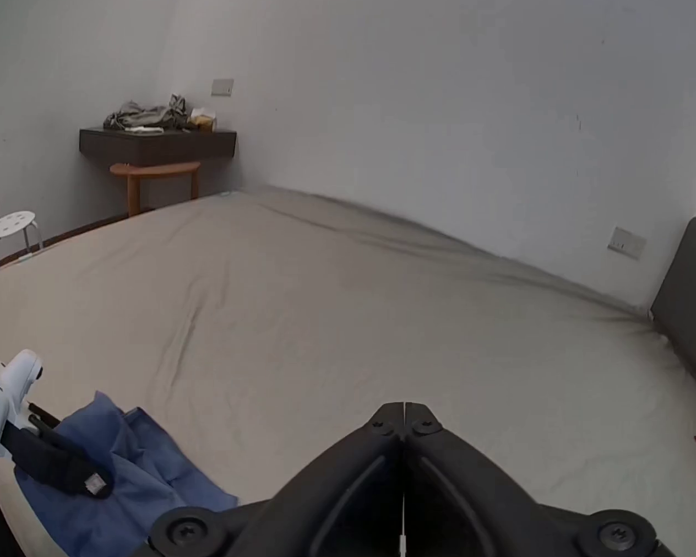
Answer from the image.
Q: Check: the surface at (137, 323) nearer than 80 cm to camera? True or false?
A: True.
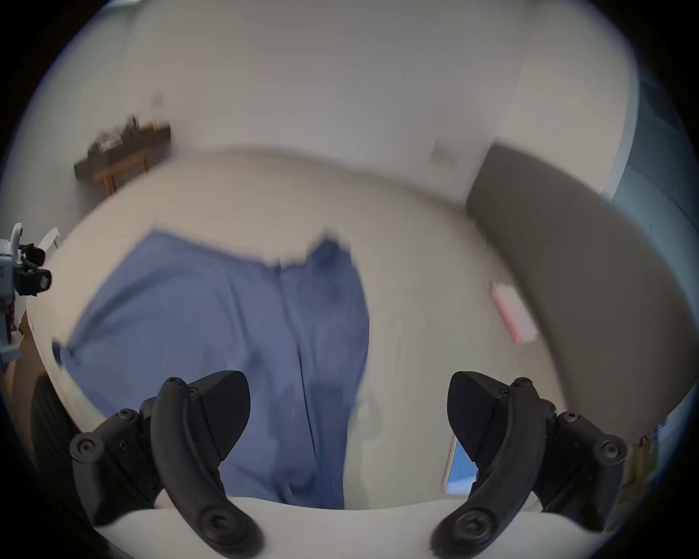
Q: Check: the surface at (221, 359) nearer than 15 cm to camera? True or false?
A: False.
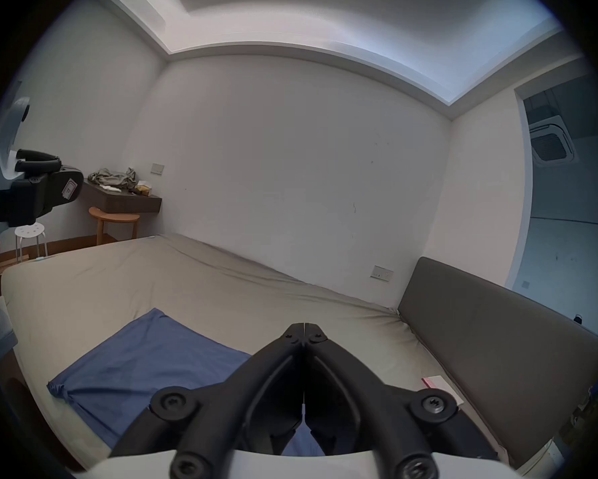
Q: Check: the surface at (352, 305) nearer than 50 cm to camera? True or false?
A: False.
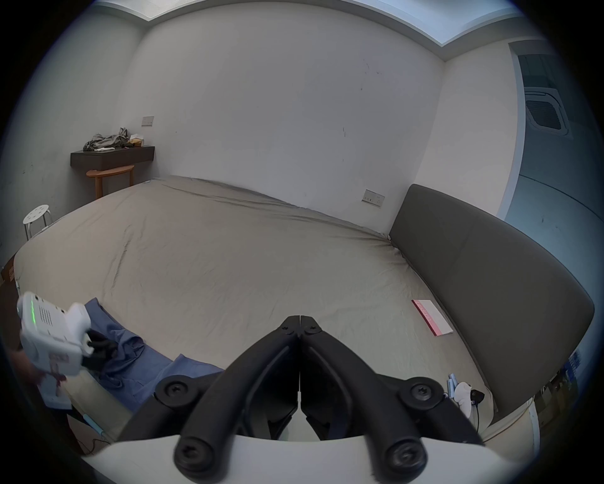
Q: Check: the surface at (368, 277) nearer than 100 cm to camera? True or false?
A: True.
